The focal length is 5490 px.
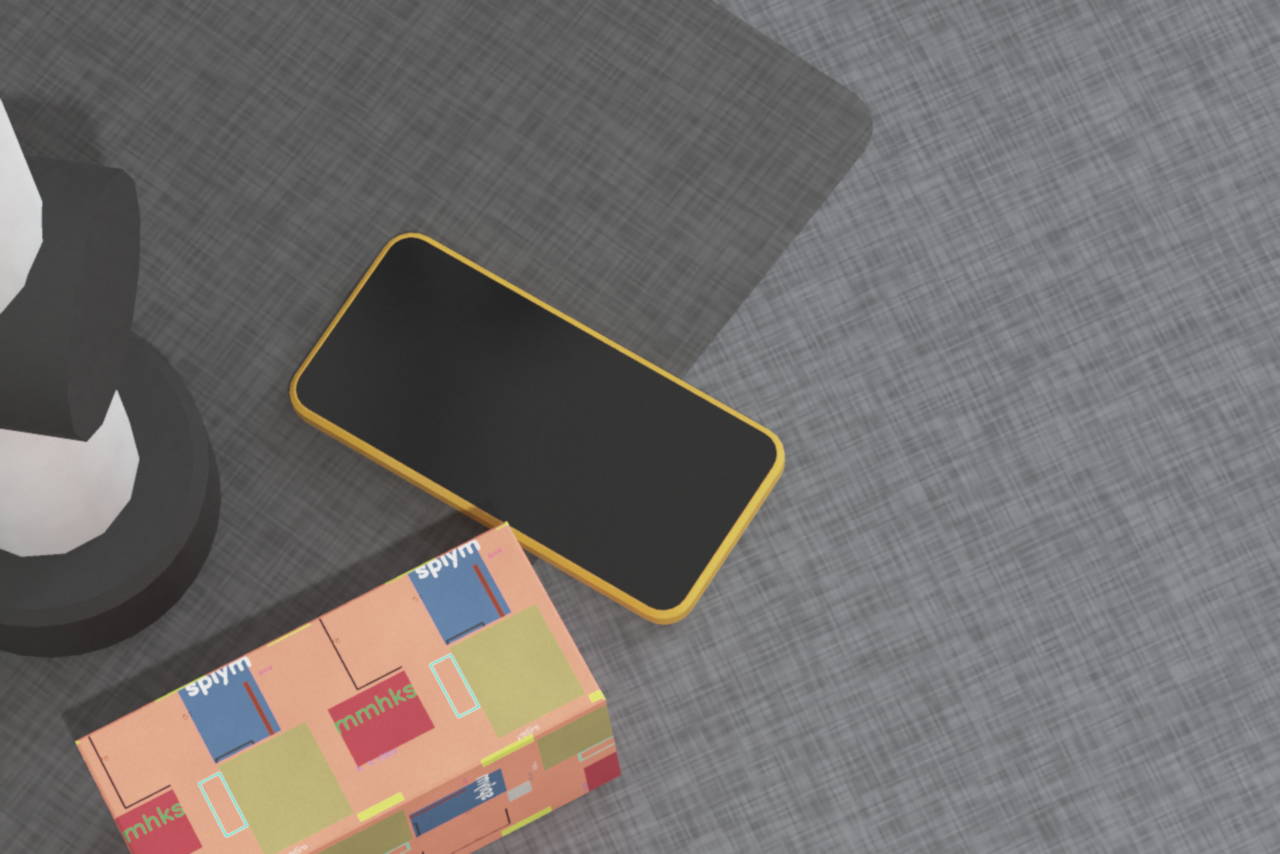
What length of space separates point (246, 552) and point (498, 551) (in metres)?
0.111

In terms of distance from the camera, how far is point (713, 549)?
162.9 cm

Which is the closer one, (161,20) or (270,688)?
(270,688)

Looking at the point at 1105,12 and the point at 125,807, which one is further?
the point at 1105,12

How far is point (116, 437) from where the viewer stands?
5.208 feet

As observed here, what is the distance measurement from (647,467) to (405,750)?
0.459 ft

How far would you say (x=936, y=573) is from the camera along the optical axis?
163.0cm

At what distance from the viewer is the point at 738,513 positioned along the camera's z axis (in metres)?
1.632

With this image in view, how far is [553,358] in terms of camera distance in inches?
65.15

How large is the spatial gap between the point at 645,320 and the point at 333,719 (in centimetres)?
18.5

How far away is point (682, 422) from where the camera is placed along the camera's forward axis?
1644 mm

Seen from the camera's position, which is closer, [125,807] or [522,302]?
[125,807]

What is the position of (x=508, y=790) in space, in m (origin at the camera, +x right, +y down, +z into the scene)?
(-0.038, 0.104, 1.575)

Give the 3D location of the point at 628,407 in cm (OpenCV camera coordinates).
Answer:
(-0.3, -0.6, 164.7)

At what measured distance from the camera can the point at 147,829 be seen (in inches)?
60.74

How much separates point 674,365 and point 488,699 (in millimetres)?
155

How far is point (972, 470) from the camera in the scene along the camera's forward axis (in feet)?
5.387

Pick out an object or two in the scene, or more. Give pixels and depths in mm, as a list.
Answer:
- box (372, 725): 1550 mm
